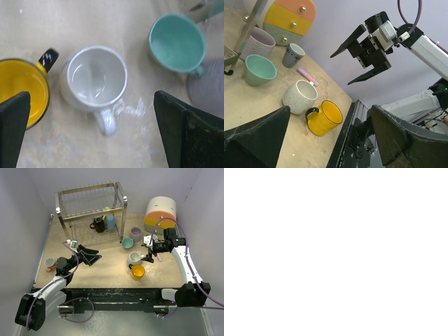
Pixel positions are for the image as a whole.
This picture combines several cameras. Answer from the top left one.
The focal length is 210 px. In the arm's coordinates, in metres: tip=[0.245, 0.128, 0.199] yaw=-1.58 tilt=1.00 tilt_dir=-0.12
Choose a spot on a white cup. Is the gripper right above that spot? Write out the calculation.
White cup: at (95, 78)
Going straight down, the gripper lands at: (78, 94)
Gap right in the picture ≈ 0.036 m
Gap up in the picture ≈ 0.026 m
Picture right, in the arm's axes = (cos(yaw), sin(yaw)) = (cos(-1.58), sin(-1.58)) = (-0.009, -1.000)
Picture up, in the arm's axes = (-sin(yaw), cos(yaw)) = (1.000, -0.009)
Move = gap right · picture right + gap up · picture up = 0.036 · (-0.009, -1.000) + 0.026 · (1.000, -0.009) = (0.026, -0.036) m
Goal = tip + move = (0.245, 0.128) + (0.026, -0.036) = (0.271, 0.092) m
Length of the move = √(0.026² + (-0.036)²) = 0.044 m
Lined up (within 0.02 m)? 0.044 ≥ 0.02, so no
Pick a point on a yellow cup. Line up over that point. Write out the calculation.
Yellow cup: at (8, 89)
Going straight down, the gripper lands at: (78, 94)
Gap right in the picture ≈ -0.095 m
Gap up in the picture ≈ 0.007 m
Picture right, in the arm's axes = (cos(yaw), sin(yaw)) = (cos(-1.58), sin(-1.58)) = (-0.009, -1.000)
Picture up, in the arm's axes = (-sin(yaw), cos(yaw)) = (1.000, -0.009)
Move = gap right · picture right + gap up · picture up = -0.095 · (-0.009, -1.000) + 0.007 · (1.000, -0.009) = (0.008, 0.095) m
Goal = tip + move = (0.245, 0.128) + (0.008, 0.095) = (0.253, 0.223) m
Length of the move = √(0.008² + 0.095²) = 0.095 m
Lined up already (within 0.02 m)? 0.095 ≥ 0.02, so no
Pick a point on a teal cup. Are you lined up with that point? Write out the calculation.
Teal cup: at (176, 43)
Going straight down, the gripper lands at: (78, 94)
Gap right in the picture ≈ 0.175 m
Gap up in the picture ≈ 0.087 m
Picture right, in the arm's axes = (cos(yaw), sin(yaw)) = (cos(-1.58), sin(-1.58)) = (-0.009, -1.000)
Picture up, in the arm's axes = (-sin(yaw), cos(yaw)) = (1.000, -0.009)
Move = gap right · picture right + gap up · picture up = 0.175 · (-0.009, -1.000) + 0.087 · (1.000, -0.009) = (0.085, -0.176) m
Goal = tip + move = (0.245, 0.128) + (0.085, -0.176) = (0.330, -0.048) m
Length of the move = √(0.085² + (-0.176)²) = 0.195 m
Lined up (within 0.02 m)? 0.195 ≥ 0.02, so no
